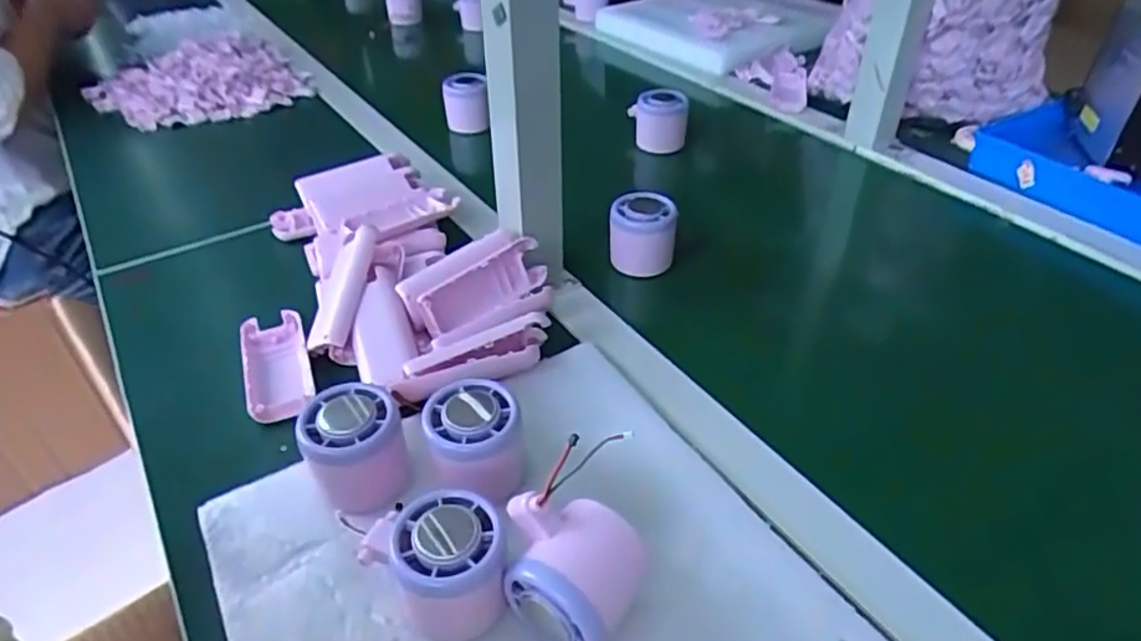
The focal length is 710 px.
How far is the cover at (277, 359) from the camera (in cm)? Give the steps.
Edges: (253, 317), (274, 423)
True size ≈ 7.8 cm
Size in pixels = √((274 - 253)² + (423 - 317)²) = 108 px
Distance = focal length · true size / size in pixels = 710 · 7.8 / 108 = 51.3 cm
